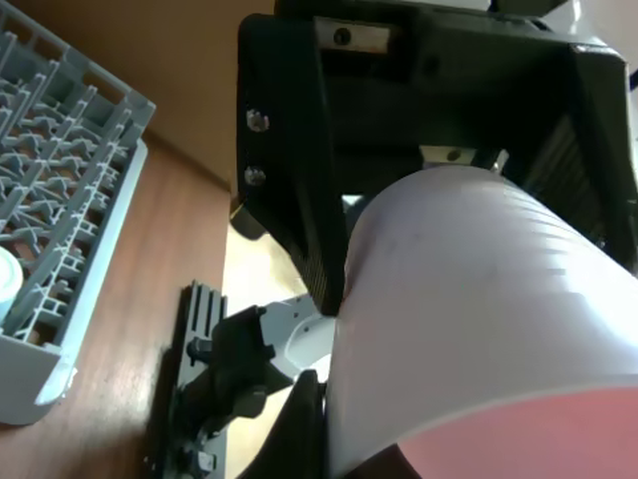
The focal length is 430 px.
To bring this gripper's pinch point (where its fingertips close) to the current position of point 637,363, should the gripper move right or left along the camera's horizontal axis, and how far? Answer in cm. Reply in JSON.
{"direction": "right", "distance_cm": 3.6}

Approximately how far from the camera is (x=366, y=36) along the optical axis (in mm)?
144

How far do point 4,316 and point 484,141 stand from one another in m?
0.385

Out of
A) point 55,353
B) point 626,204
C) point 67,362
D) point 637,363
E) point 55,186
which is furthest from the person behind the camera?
point 55,186

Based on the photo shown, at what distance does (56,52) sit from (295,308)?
1.784ft

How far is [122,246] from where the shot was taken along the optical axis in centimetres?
60.5

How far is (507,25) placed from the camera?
0.475 ft

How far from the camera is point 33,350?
0.332 m

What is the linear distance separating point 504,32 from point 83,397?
47.7 cm

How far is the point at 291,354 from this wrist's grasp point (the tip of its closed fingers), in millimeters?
316

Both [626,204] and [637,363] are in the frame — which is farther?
[626,204]

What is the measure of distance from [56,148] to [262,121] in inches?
21.65

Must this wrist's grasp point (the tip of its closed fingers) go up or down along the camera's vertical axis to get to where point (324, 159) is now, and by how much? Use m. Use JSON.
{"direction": "up", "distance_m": 0.054}

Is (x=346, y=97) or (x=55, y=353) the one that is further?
(x=55, y=353)

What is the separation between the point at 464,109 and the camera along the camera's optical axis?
0.524ft

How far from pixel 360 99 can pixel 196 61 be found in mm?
715

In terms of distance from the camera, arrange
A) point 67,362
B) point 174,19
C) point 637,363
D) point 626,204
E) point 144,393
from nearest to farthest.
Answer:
point 637,363 → point 626,204 → point 67,362 → point 144,393 → point 174,19

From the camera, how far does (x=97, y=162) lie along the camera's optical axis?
1.817 feet

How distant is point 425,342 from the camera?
0.063 metres

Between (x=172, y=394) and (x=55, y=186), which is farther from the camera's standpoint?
(x=55, y=186)

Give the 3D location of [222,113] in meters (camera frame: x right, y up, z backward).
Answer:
(-0.186, 0.243, -0.843)

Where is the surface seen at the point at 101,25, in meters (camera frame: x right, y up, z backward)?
(-0.359, 0.353, -0.722)

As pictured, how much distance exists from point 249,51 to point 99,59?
774 mm

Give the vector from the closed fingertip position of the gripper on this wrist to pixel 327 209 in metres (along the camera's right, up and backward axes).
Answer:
(0.000, 0.041, -0.010)

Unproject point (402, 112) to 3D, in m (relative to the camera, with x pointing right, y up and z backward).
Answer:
(0.031, 0.047, -0.159)

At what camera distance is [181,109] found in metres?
0.826

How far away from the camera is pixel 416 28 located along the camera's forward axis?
13.7 cm
